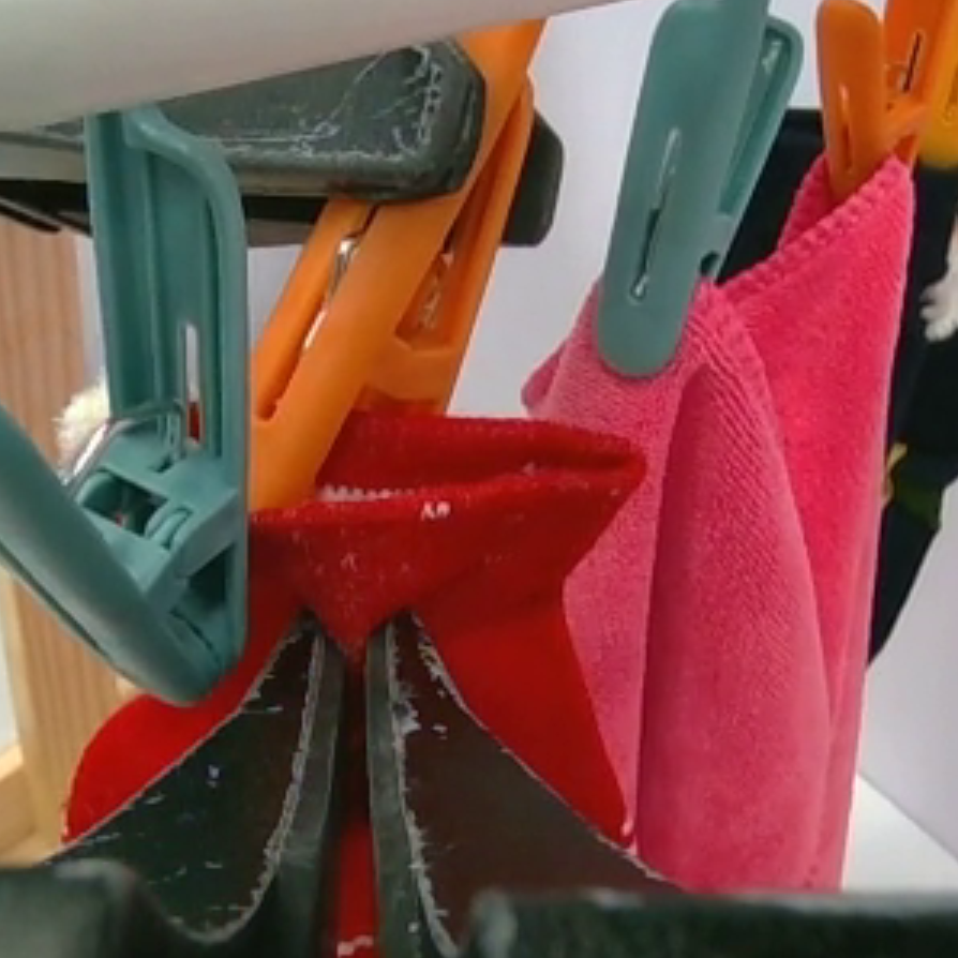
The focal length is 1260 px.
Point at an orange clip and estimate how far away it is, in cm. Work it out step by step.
Location: (374, 313)
Endpoints: (309, 237), (480, 294)
Size in pixels = √((480 - 309)² + (294 - 237)²) = 180 px
True size ≈ 2.0 cm
Depth = focal length · true size / size in pixels = 1260 · 2.0 / 180 = 14.0 cm
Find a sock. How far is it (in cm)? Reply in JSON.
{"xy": [451, 522], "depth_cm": 13.7}
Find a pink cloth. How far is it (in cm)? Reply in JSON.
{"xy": [718, 609], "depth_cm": 22.5}
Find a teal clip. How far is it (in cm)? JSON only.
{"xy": [724, 56], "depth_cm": 18.1}
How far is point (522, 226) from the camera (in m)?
0.144
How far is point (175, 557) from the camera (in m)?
0.118
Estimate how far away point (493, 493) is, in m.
0.139
